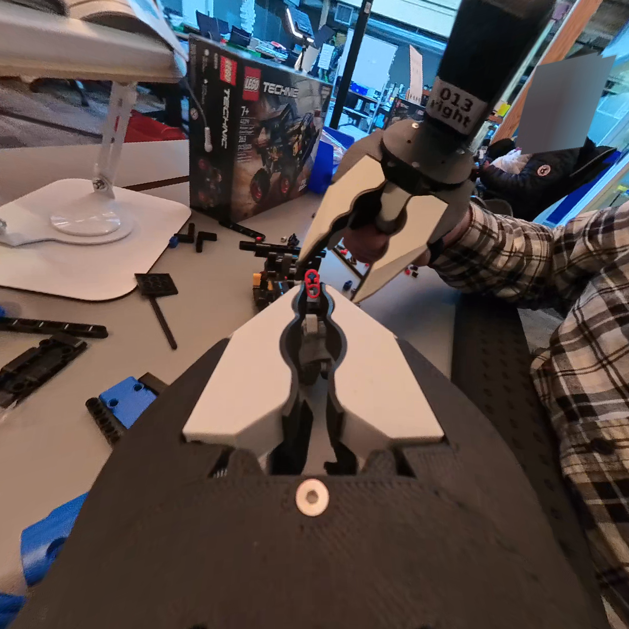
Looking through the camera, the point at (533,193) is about 1.5 m away.
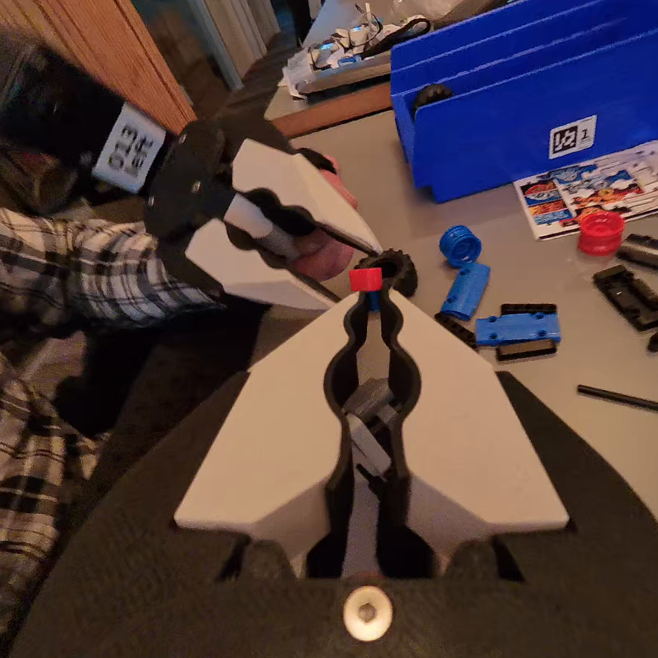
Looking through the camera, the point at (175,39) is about 3.8 m away.
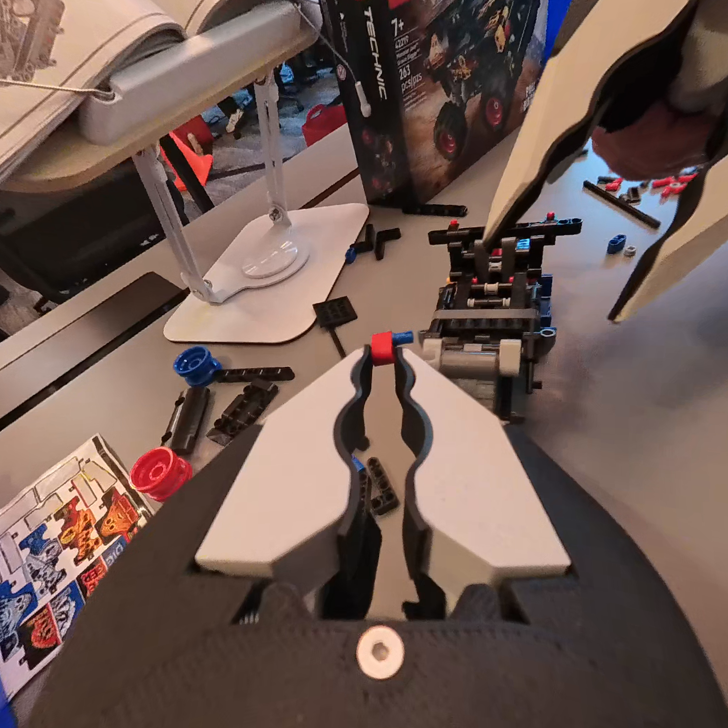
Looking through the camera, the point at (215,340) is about 0.3 m away.
